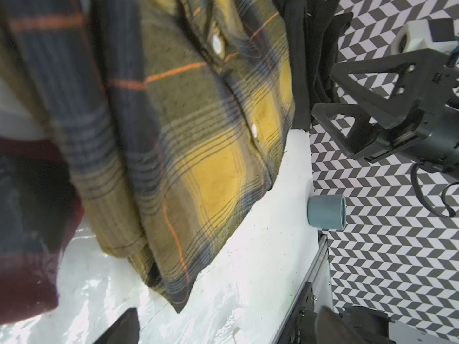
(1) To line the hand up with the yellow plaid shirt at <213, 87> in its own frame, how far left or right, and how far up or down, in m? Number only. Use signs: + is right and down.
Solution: 0.004, -0.077
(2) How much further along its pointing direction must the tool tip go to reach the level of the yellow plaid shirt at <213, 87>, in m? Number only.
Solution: 0.092
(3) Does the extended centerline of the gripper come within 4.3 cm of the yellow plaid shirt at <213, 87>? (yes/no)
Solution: No.
